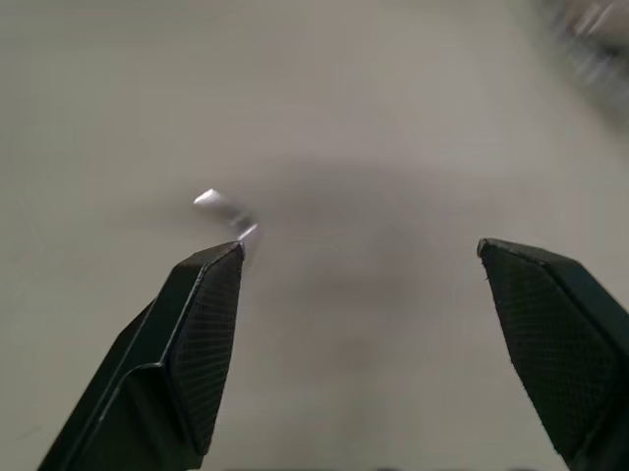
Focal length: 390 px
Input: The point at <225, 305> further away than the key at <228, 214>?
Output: Nope
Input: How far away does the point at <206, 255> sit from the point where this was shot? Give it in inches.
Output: 3.3 inches.
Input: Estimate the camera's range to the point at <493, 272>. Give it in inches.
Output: 3.7 inches from the camera.
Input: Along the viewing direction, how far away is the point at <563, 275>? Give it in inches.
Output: Somewhere near 2.8 inches.
